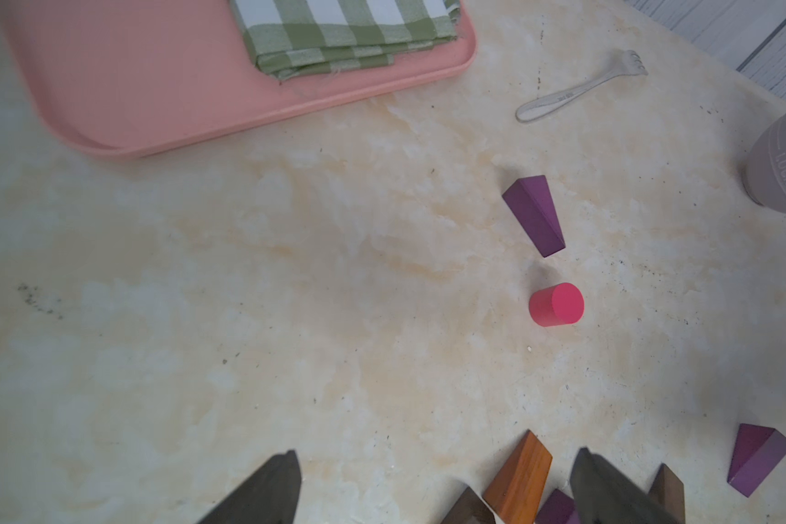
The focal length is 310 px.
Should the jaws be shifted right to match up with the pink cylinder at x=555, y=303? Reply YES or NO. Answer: YES
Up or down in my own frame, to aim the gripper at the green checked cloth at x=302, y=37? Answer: It's up in the gripper's frame.
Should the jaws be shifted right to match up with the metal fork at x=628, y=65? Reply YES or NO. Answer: YES
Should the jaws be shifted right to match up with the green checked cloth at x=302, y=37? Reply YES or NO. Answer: NO
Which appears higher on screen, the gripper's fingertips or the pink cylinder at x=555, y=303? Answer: In the image, the pink cylinder at x=555, y=303 appears higher than the gripper's fingertips.
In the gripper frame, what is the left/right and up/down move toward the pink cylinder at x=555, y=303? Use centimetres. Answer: Move the gripper 9.6 centimetres to the right and 2.4 centimetres down.
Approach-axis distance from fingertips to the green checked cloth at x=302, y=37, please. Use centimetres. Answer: About 21.0 centimetres.
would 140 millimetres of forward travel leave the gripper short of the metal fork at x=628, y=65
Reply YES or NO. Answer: YES
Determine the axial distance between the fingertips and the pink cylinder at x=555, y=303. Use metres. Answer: About 0.138 metres, forward only.
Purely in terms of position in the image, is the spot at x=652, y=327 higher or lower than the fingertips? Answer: The spot at x=652, y=327 is higher in the image.
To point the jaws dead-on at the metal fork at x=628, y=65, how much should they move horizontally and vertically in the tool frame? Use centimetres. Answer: In the end effector's frame, pointing the fingers straight at the metal fork at x=628, y=65 calls for a shift of 21.3 centimetres to the right and 14.1 centimetres up.
